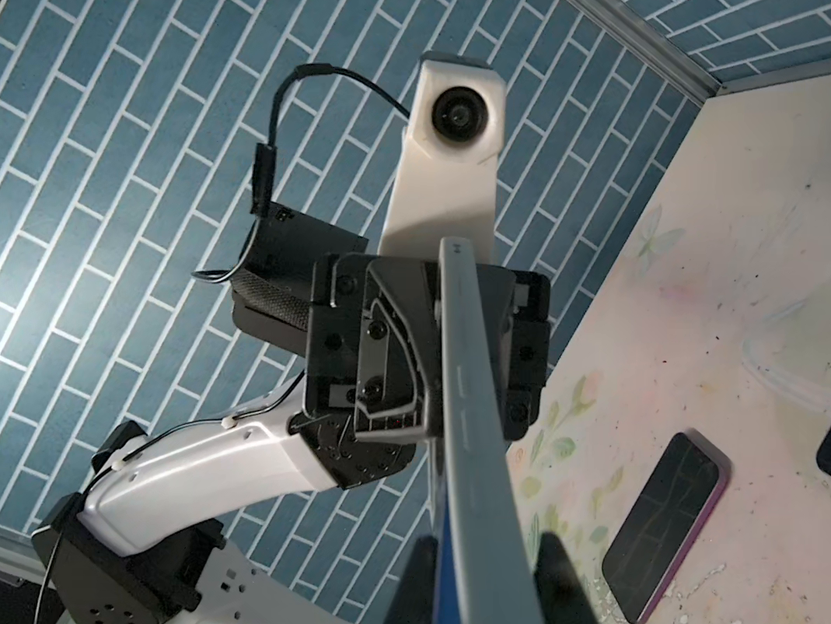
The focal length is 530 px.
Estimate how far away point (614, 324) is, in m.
0.690
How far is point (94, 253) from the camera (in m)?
0.679
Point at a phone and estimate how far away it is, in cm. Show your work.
Position in the image: (684, 486)
Edge pixels: (617, 603), (709, 443)
Size in the image = sqrt((709 - 617)^2 + (603 - 443)^2) = 185 px
Actual size: about 15.3 cm
Distance = focal length * actual size / size in the image = 530 * 15.3 / 185 = 43.8 cm
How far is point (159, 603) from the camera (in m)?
0.363
